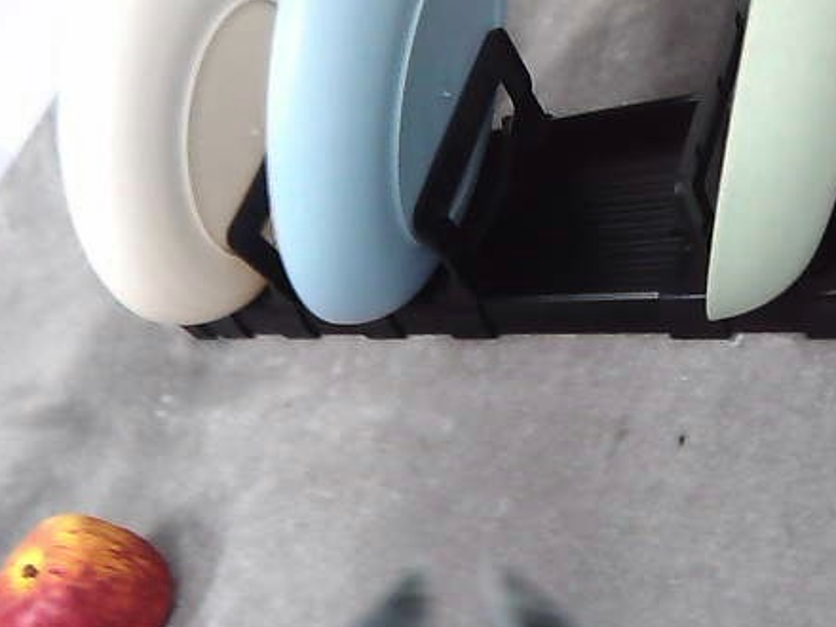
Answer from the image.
### What's the forward offset of the yellow plate located at (143,141) from the fingertips along the tool axis in millimetres? Leave out the unit.
247

### The black plate rack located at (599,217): how do the jaws need to move on all three axes to get there in millimetres? Leave out the unit. Positive means left and down and forward.
(-63, -19, +279)

### According to the camera on the gripper, do we move up or down to point at the yellow plate located at (143,141)?
up

### How far away does the light blue plate located at (352,141) sit from the point where this was shot in millimetres? Leave out the unit.
275

### To aim straight at the light blue plate located at (352,141), how far up or down in the gripper's frame should the gripper travel in millimetres? Leave out the unit. Positive means down.
-57

### What side-to-side motion aligns the claw with the yellow plate located at (143,141) in millimetres? Leave out the unit. Count left as positive.
+127

### How far does the hand need to go straight ahead to be even with the red apple in millimetres? Leave out the unit.
207

### How should I move — left/right, up/down — so the gripper aims at the sage green plate located at (798,122) in millimetres? Leave out the unit. Positive means left and down.
(-76, -66)

